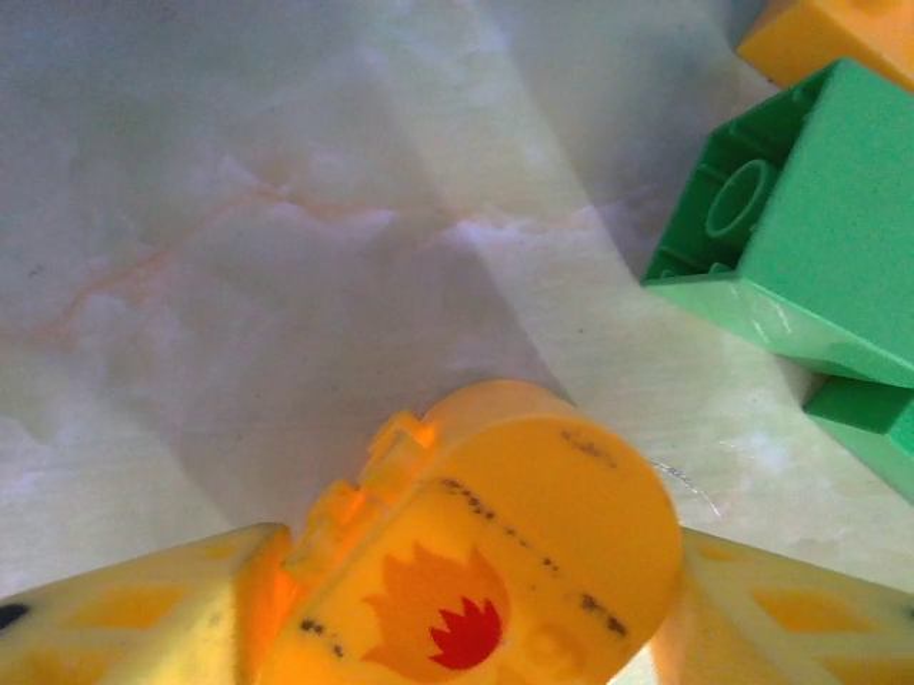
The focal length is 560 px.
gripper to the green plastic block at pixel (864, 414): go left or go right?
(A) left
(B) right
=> B
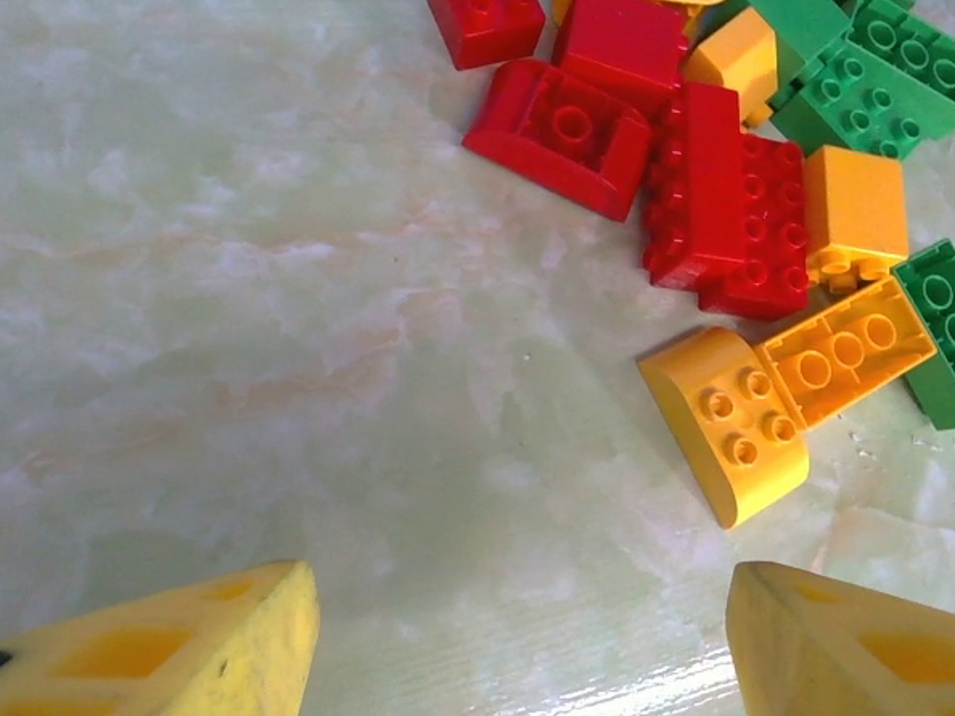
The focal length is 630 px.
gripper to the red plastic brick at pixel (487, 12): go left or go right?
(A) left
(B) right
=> A
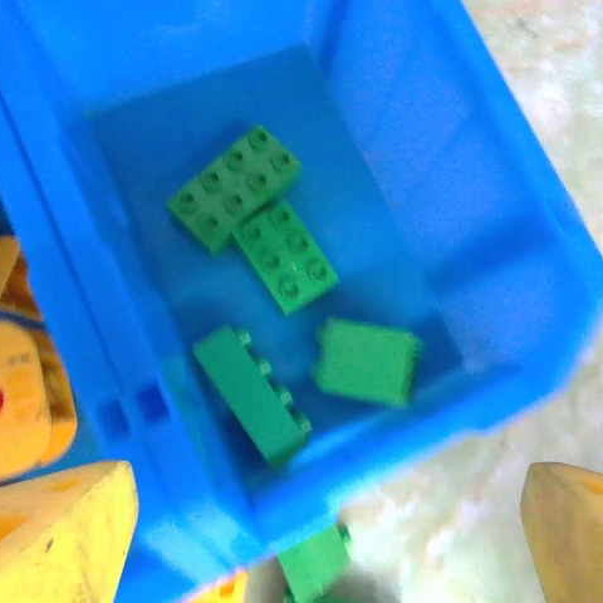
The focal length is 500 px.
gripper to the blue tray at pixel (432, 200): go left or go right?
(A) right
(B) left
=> A
